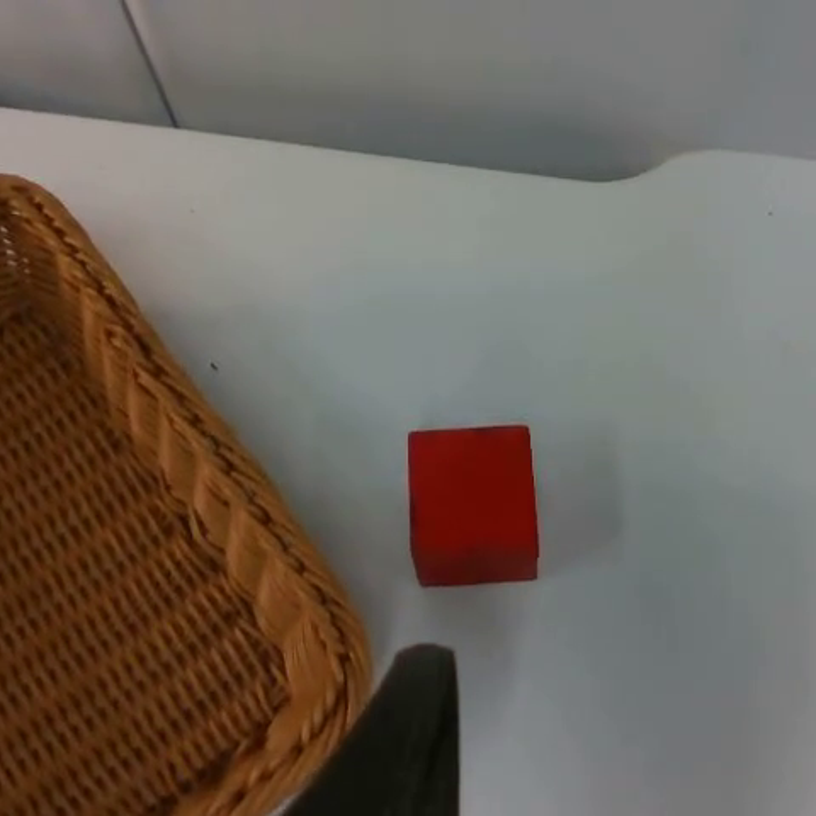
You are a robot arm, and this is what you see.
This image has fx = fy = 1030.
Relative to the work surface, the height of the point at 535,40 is 0.05 meters.
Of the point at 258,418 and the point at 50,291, the point at 258,418 is lower.
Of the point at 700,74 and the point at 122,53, the point at 700,74 is higher.
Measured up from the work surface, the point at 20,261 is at 0.03 meters.
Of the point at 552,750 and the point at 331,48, the point at 331,48 is higher.
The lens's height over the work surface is 0.41 meters.
